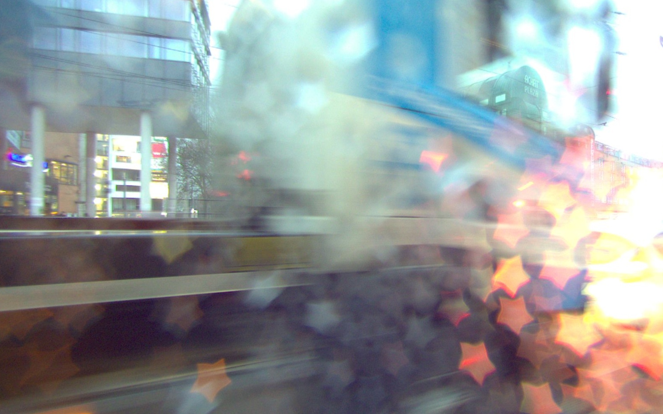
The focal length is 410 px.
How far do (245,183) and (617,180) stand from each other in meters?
2.05

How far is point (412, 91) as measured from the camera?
149 cm

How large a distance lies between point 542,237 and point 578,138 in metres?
0.58

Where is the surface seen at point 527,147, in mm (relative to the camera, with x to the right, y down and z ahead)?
(965, -284, 1968)

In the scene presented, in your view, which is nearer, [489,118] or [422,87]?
[422,87]

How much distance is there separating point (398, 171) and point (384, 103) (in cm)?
23

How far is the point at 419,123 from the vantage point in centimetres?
151

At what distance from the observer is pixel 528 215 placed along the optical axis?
6.45ft

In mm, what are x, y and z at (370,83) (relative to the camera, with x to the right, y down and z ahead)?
(133, -407, 1400)

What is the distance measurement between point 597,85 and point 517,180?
693mm

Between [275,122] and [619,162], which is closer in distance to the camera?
[275,122]

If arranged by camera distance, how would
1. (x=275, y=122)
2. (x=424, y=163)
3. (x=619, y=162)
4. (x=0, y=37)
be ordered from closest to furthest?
(x=424, y=163), (x=275, y=122), (x=619, y=162), (x=0, y=37)

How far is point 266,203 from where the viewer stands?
1.82 m

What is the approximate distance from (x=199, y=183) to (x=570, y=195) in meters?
2.19

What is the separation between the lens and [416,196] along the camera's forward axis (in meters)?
1.61

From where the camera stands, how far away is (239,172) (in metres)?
2.23

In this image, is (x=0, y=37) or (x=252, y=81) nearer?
(x=252, y=81)

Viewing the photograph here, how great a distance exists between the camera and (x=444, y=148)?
170 cm

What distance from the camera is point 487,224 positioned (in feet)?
5.94

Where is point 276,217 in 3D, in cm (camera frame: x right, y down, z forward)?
(-22, 4, 163)

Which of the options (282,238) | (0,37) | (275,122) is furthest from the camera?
(0,37)

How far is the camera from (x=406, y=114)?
5.23 feet

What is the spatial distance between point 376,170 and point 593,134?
144 cm
